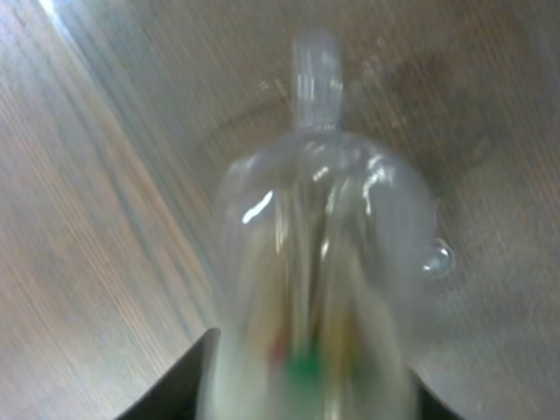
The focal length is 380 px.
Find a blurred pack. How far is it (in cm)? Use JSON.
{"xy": [316, 257], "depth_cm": 13.0}
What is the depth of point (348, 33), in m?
0.117
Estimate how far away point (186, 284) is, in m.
0.152
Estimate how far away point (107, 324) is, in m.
0.168
